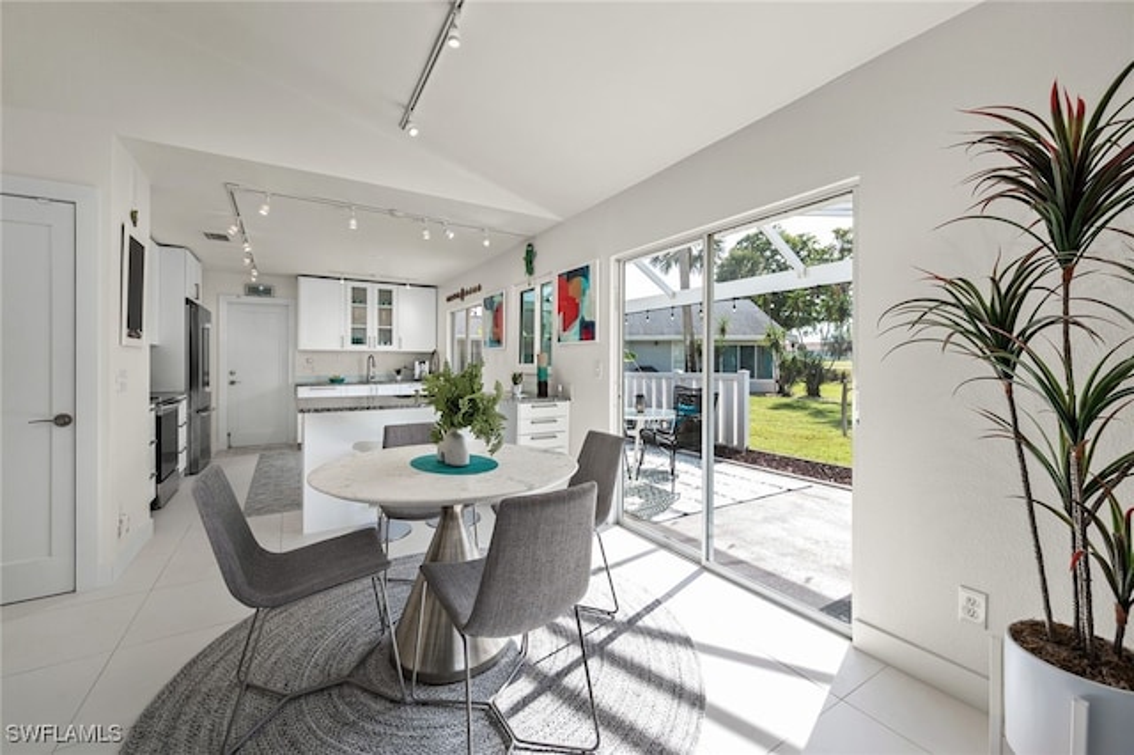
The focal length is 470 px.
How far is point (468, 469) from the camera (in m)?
2.027
